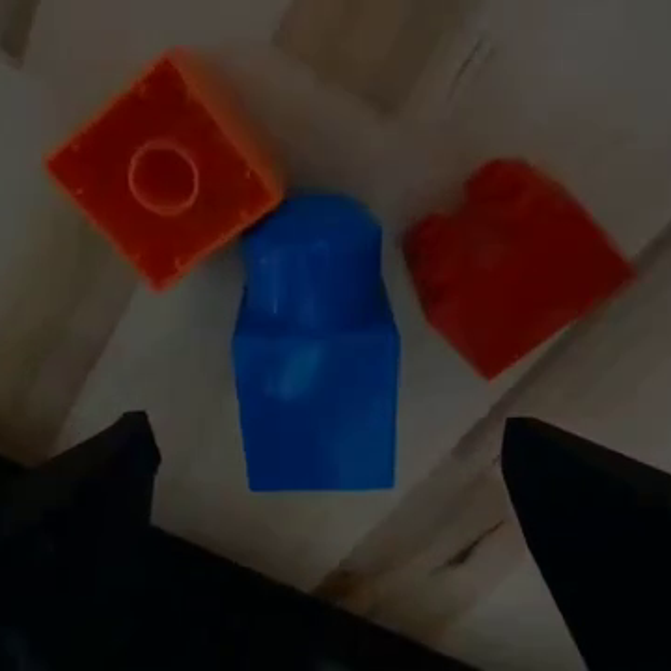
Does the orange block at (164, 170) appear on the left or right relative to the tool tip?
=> Left, no doubt.
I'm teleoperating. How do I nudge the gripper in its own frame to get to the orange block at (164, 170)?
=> Move the gripper 0.031 meters to the left, 0.047 meters up and 0.015 meters forward.
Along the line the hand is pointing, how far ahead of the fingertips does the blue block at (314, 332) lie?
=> 0.007 meters ahead.
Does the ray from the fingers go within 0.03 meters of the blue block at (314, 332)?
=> Yes
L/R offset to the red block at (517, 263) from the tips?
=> Estimate: 0.031 meters to the right.
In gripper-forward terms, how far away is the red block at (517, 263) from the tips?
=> 0.008 meters forward.
